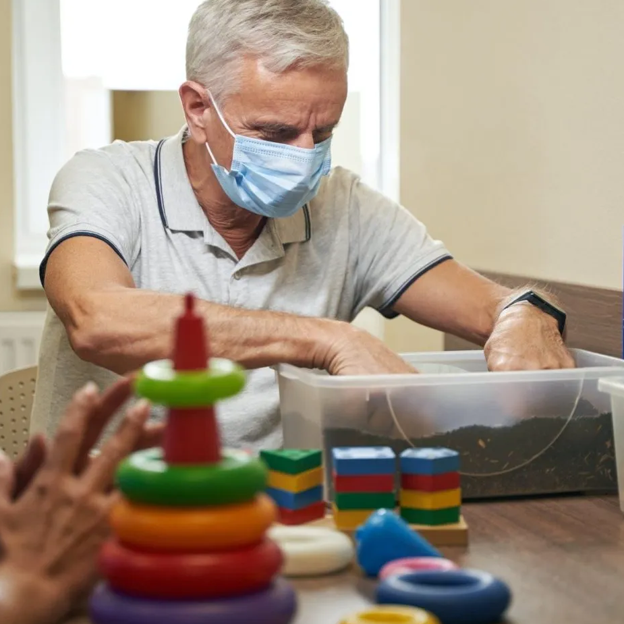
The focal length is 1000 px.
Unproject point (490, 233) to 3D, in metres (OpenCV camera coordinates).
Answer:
(0.39, -0.17, 2.20)

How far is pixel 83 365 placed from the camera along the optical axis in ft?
5.22

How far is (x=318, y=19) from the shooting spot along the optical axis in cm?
146

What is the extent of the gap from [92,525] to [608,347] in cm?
112

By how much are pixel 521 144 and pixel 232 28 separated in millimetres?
784

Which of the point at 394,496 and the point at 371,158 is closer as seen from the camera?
the point at 394,496

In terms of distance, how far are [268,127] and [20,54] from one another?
1478 mm

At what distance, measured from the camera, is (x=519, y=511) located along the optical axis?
1.01m

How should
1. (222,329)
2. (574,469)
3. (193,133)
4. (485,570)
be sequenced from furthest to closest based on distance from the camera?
(193,133)
(222,329)
(574,469)
(485,570)

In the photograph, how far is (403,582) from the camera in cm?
68

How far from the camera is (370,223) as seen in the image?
1.71m

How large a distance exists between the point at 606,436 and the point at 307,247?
697 millimetres

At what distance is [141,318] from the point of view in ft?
4.22

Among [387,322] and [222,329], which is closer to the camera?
[222,329]

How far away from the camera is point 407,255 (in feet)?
5.59

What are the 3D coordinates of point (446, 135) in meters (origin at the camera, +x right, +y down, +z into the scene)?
(0.32, -0.42, 2.37)

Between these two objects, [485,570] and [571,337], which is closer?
[485,570]

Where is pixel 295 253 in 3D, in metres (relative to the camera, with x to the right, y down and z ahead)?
(-0.03, -0.10, 1.64)

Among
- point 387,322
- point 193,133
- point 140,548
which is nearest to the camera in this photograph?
point 140,548

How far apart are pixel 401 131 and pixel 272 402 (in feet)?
3.90

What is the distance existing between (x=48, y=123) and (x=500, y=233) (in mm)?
1328

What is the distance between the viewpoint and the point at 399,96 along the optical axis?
2511 millimetres

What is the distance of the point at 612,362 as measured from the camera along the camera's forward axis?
3.98 ft
